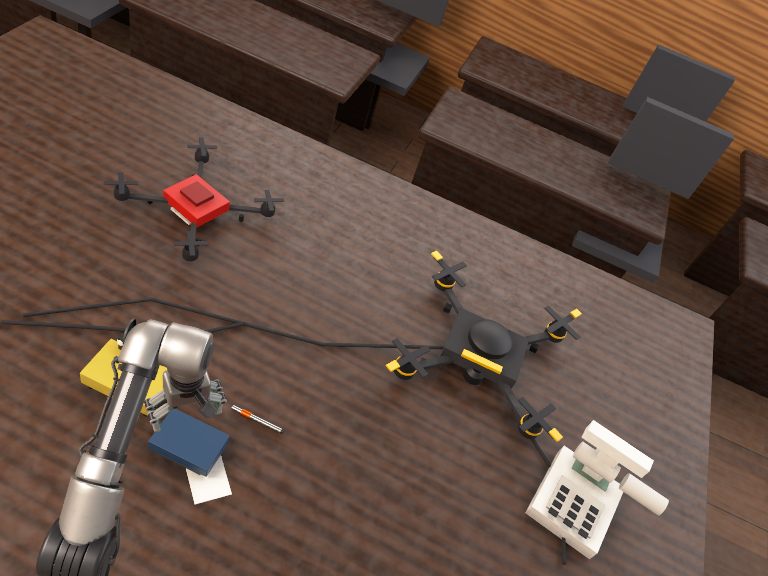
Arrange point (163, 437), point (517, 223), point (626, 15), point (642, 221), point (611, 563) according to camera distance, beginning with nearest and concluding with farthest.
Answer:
1. point (163, 437)
2. point (611, 563)
3. point (642, 221)
4. point (517, 223)
5. point (626, 15)

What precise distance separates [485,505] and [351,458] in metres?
0.420

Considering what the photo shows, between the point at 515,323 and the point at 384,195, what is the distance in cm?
76.3

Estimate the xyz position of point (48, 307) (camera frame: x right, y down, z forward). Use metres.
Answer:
(-1.027, 0.060, 2.113)

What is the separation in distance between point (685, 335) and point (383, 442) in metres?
1.387

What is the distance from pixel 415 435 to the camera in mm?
2135

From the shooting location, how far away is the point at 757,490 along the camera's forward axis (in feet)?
10.870

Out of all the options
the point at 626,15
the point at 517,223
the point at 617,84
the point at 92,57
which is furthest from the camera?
the point at 617,84

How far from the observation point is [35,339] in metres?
2.032

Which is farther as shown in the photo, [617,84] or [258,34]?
[617,84]

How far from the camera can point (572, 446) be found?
2.252 meters

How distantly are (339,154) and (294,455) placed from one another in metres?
1.423

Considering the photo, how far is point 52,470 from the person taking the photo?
5.903 ft

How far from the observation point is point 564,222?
11.406 ft

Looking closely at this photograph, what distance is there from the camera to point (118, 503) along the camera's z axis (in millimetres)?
1167

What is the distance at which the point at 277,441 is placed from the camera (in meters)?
2.008

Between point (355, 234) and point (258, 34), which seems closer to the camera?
point (355, 234)

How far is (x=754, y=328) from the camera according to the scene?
3478 millimetres

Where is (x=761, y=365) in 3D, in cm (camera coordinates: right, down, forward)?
(197.6, 40.6, 361.1)

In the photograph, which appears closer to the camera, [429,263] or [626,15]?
[429,263]

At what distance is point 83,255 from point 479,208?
6.643 feet

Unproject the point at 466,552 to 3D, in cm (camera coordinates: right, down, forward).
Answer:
(23.1, 73.9, 192.9)

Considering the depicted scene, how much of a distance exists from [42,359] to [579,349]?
5.888 ft
